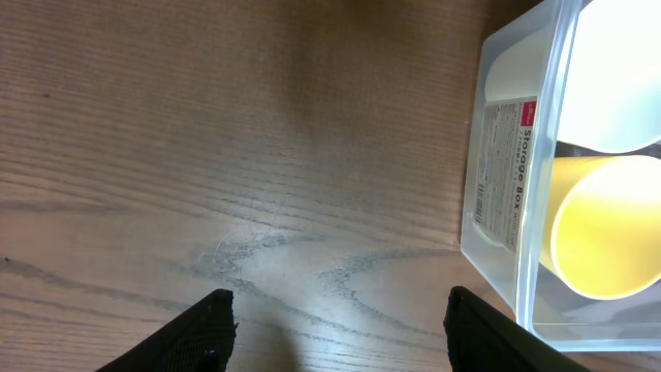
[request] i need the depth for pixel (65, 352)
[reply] About 25.7 cm from the camera.
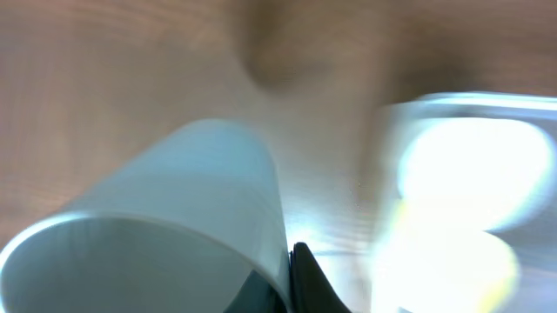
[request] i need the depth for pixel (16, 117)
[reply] About 27.0 cm from the camera.
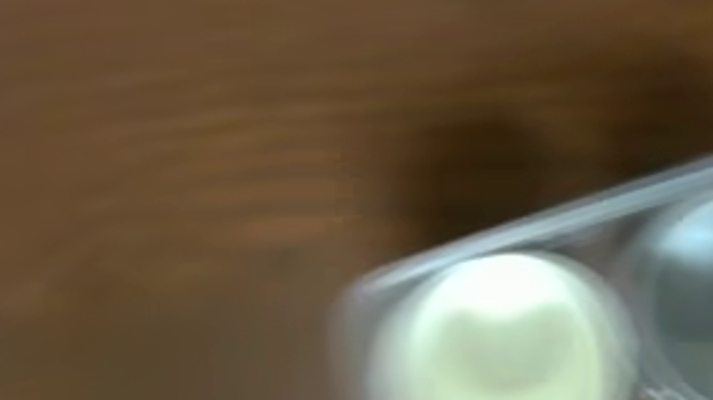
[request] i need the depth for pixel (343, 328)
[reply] About 37.1 cm from the camera.
